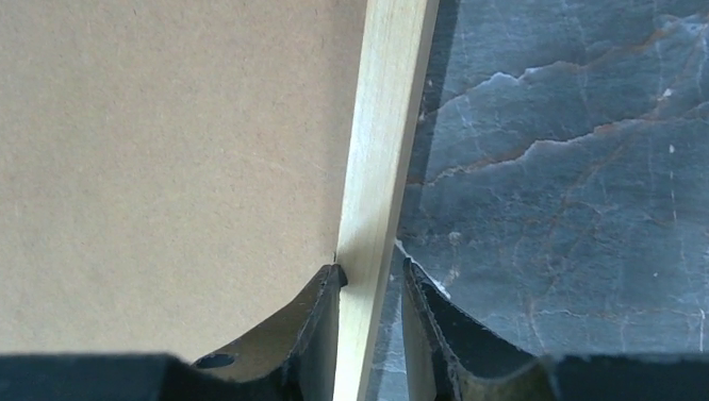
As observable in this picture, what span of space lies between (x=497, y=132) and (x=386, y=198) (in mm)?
39

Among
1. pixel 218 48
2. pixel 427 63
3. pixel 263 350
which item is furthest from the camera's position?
pixel 218 48

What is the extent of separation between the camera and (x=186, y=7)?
0.501 feet

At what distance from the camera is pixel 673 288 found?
0.128 metres

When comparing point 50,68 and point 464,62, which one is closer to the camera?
point 464,62

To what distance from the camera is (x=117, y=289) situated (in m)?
0.219

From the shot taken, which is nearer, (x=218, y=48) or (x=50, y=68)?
(x=218, y=48)

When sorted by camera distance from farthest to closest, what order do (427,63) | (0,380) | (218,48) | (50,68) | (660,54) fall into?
(50,68)
(218,48)
(427,63)
(660,54)
(0,380)

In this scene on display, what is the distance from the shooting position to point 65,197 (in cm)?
20.8

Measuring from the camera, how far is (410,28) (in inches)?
4.95

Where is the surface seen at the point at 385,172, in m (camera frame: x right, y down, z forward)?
(0.010, -0.008, 0.143)

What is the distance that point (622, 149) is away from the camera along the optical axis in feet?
0.396

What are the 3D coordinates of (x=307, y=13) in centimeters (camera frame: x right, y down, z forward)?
(-1.4, -5.5, 13.8)

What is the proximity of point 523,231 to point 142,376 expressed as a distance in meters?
0.125

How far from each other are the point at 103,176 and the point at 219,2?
92mm

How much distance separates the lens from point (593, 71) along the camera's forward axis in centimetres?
11.7

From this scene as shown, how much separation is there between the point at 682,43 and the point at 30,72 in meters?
0.222

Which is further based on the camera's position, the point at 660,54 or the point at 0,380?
the point at 660,54

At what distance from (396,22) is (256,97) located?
5.4 centimetres

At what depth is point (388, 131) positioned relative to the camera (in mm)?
138

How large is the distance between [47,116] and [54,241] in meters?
0.063

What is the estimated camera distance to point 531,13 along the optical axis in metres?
0.118

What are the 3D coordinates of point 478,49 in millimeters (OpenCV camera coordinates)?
(34, -41, 126)
